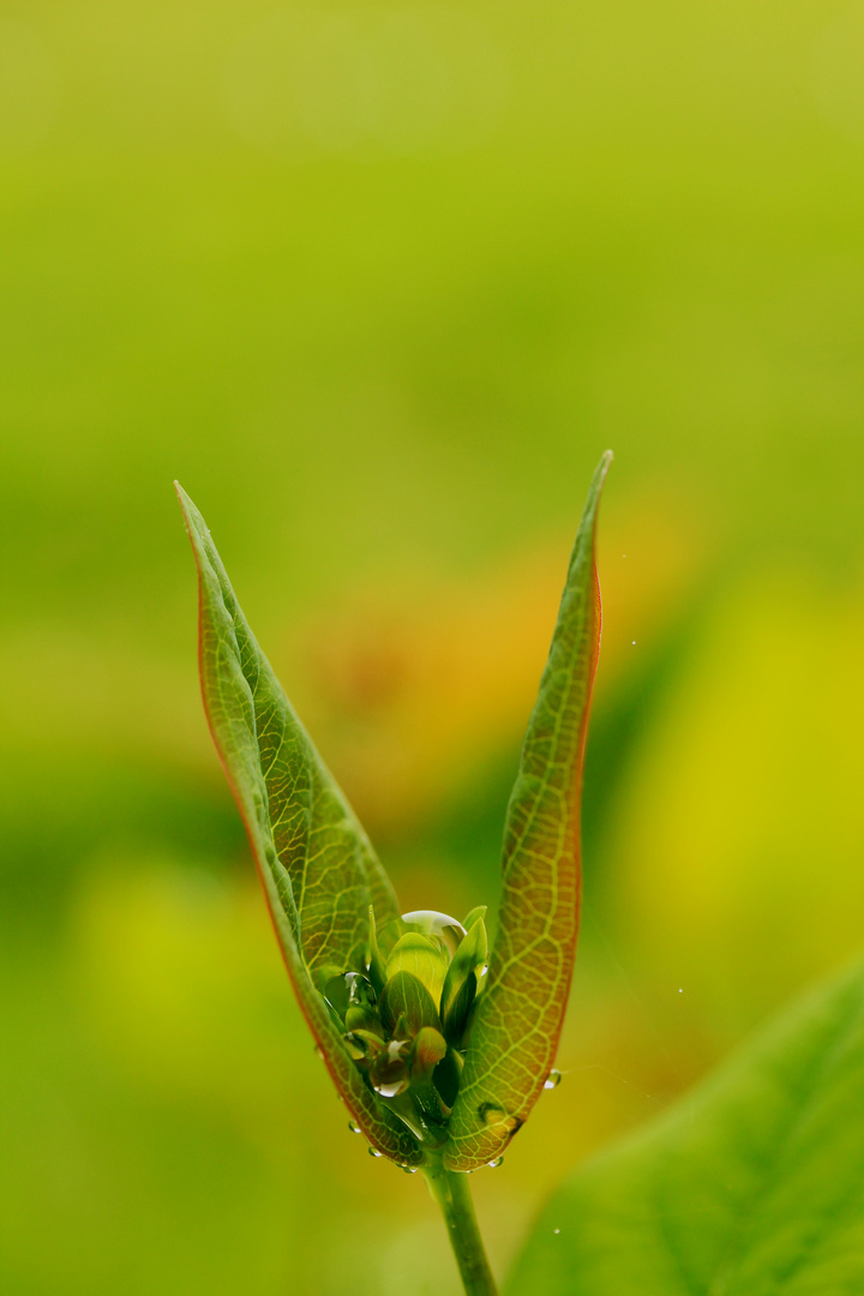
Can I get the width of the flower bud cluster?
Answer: Roughly 0.8 centimetres.
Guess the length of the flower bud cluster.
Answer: Roughly 1.2 centimetres.
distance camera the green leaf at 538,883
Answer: Roughly 9.3 centimetres.
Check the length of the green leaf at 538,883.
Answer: Roughly 3.7 centimetres.
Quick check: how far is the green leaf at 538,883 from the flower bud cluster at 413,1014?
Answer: Roughly 1.5 centimetres.
